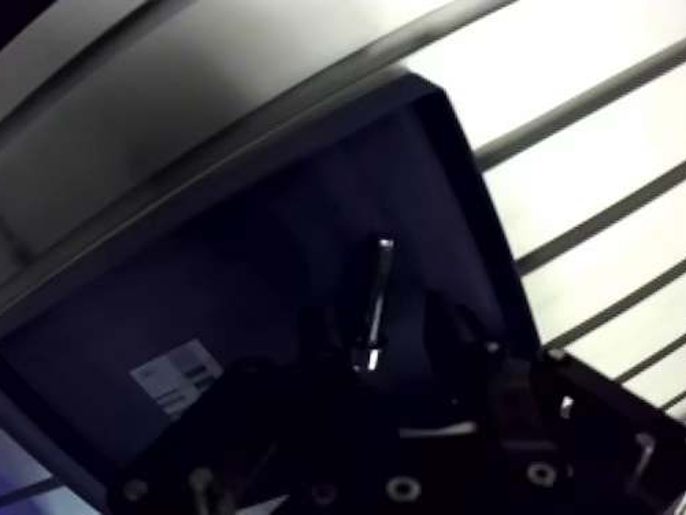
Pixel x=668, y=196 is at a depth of twenty centimetres.
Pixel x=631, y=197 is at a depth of twenty centimetres.
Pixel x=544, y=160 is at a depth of eighteen centimetres.
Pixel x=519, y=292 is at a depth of eighteen centimetres.
